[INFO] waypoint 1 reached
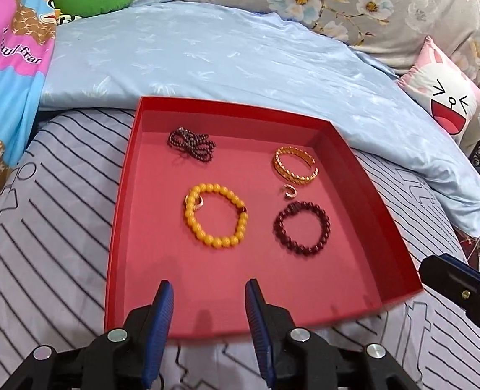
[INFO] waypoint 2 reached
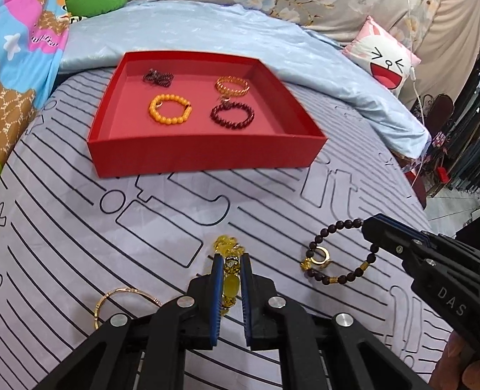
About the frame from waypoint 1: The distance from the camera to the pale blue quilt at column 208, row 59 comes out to 40.0 cm.
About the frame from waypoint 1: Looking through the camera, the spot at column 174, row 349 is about 14.7 cm away.
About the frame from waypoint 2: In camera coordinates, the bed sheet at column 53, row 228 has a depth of 14.1 cm.
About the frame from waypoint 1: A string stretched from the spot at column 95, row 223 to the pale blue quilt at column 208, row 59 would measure 33.9 cm.
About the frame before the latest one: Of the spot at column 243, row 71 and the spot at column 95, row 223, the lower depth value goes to the spot at column 95, row 223.
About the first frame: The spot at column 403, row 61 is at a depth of 90.9 cm.
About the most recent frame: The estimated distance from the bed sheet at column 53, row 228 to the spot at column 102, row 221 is 5.2 cm.
